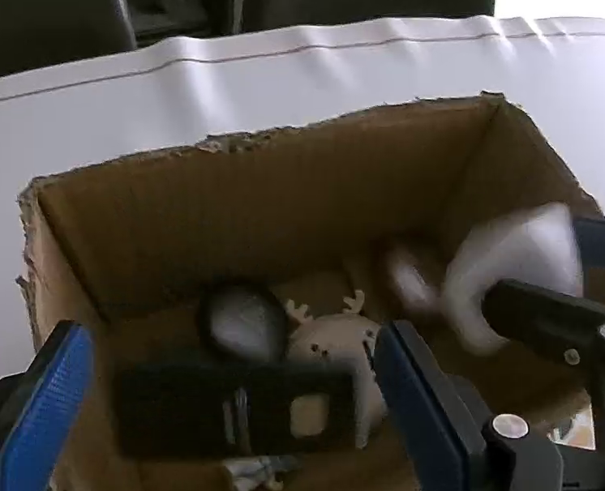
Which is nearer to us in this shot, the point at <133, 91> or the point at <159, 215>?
The point at <159, 215> is closest.
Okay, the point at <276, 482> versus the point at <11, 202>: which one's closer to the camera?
The point at <276, 482> is closest.
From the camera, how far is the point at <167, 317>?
Roughly 29.2 centimetres from the viewpoint.
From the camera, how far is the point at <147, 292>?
26.8 centimetres or so.
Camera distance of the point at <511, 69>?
About 48.5 centimetres from the camera.
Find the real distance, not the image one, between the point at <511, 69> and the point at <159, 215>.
My estimate is 43.7 centimetres.
